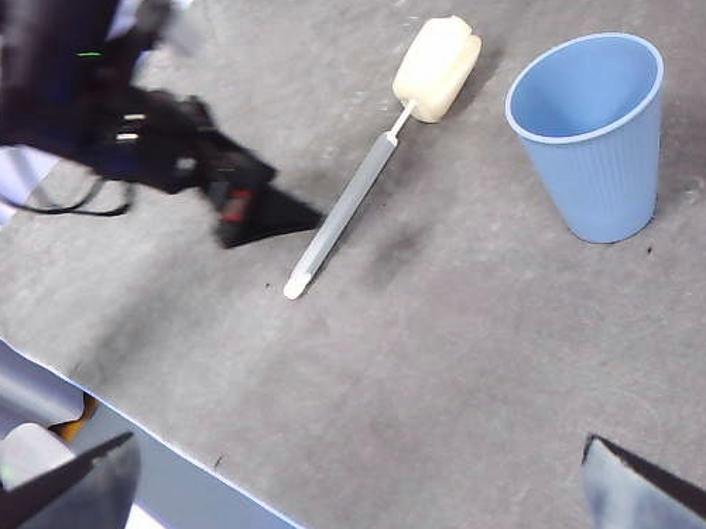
how long the cup in real life
12.0 centimetres.
I'd like the distance from the camera to the cup.
39.5 centimetres.
Judging by the image, how wide do you think the cup is?
7.6 centimetres.
